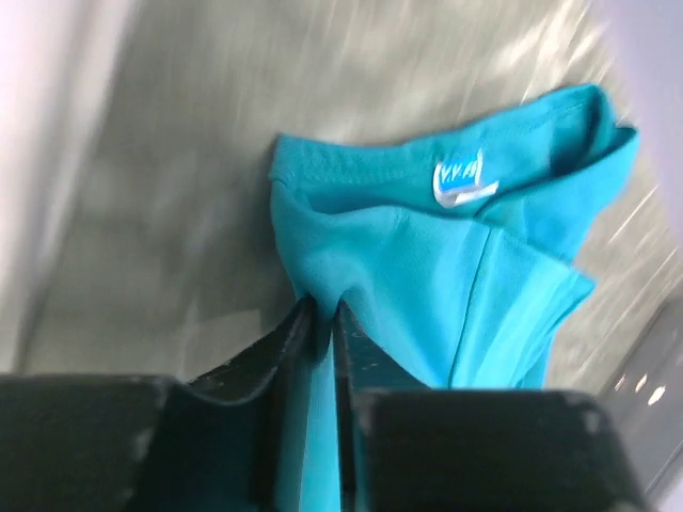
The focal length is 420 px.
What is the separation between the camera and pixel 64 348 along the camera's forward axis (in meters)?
0.115

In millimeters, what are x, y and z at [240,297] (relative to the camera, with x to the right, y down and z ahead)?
(-33, 13, 141)

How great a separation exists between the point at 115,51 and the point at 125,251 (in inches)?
1.95

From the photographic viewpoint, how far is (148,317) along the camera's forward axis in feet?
0.409

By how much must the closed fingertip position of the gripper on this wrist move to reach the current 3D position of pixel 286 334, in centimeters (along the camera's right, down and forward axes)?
(-0.8, 0.2, -4.3)

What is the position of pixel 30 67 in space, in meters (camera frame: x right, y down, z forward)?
(-0.054, -0.033, 0.071)

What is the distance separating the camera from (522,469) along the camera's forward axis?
0.097 ft

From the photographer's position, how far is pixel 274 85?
11.7cm

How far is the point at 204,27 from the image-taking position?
0.330 ft

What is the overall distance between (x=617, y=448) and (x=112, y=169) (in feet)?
0.364

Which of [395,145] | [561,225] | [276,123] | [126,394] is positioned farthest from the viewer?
[561,225]

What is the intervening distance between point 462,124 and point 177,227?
0.115m

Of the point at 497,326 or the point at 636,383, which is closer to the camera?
the point at 497,326

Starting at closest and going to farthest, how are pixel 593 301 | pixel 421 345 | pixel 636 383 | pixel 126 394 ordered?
1. pixel 126 394
2. pixel 421 345
3. pixel 593 301
4. pixel 636 383

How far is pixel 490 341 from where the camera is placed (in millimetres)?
232

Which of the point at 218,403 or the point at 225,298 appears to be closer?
the point at 218,403

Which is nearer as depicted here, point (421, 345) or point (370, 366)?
point (370, 366)

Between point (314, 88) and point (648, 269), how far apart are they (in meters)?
0.406

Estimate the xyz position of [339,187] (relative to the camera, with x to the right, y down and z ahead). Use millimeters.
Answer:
(0, -25, 144)

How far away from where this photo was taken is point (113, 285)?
11.5 cm

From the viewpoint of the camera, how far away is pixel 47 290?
0.105 m

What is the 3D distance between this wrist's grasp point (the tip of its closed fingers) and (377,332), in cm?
3.6

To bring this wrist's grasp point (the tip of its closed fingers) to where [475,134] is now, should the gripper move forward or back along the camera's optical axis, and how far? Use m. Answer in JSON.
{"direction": "forward", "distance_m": 0.020}

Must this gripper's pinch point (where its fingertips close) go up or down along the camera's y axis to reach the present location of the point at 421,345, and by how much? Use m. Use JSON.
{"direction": "down", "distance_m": 0.023}

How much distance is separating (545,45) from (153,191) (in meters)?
0.167

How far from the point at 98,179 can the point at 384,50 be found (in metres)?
0.092

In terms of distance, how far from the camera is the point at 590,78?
20.3cm
